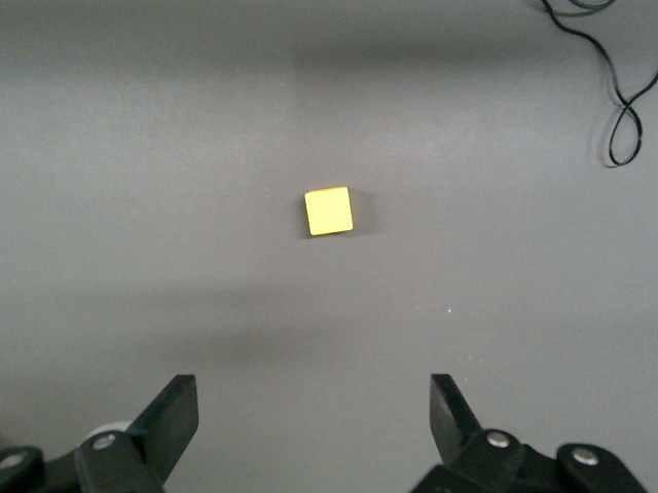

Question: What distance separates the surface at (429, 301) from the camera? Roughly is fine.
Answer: 0.54 m

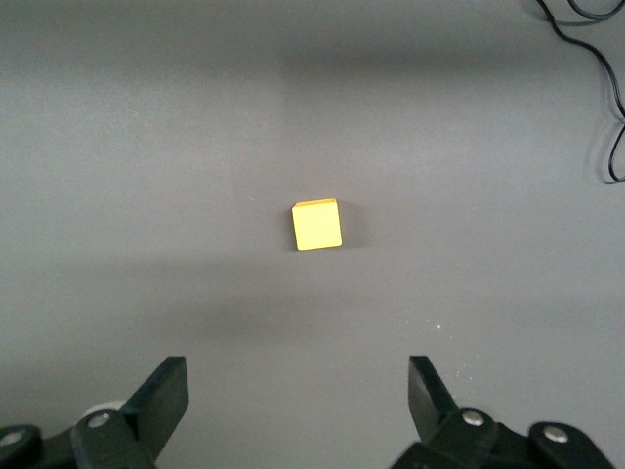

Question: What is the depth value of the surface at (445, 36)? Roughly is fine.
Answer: 0.43 m

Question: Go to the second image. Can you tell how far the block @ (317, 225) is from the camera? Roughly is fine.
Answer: 0.42 m

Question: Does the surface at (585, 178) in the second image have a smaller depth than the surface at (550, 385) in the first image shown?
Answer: yes

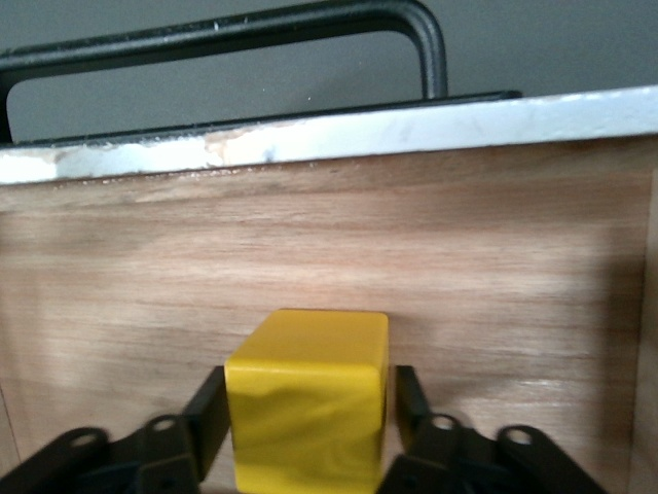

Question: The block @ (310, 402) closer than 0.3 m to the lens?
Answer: yes

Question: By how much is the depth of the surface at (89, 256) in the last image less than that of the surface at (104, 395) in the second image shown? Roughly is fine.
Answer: 0.35 m

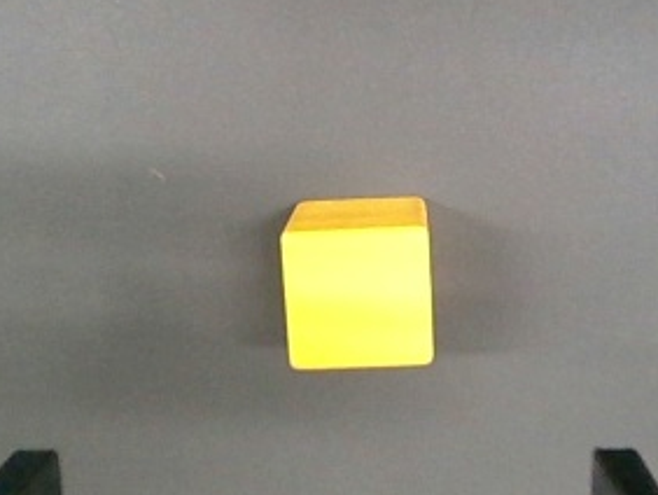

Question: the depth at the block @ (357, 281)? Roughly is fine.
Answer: 0.31 m

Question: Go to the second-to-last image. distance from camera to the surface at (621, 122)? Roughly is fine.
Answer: 0.07 m

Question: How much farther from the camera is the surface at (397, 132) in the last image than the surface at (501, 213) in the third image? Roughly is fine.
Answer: 0.20 m

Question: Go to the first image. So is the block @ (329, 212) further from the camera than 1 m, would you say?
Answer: no

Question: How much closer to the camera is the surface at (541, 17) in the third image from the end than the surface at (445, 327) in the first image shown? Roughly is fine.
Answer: 0.12 m

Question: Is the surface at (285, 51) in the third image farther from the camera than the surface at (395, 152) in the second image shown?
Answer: no

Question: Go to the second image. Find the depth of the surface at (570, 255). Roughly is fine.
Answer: 0.47 m

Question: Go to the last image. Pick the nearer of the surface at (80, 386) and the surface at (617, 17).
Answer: the surface at (617, 17)

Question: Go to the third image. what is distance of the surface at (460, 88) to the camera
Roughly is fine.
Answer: 0.24 m

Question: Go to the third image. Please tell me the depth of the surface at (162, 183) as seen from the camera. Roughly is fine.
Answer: 0.16 m

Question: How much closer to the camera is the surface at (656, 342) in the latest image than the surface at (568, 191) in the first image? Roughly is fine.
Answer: 0.14 m

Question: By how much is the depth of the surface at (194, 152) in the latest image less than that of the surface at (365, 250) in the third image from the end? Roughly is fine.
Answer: 0.12 m

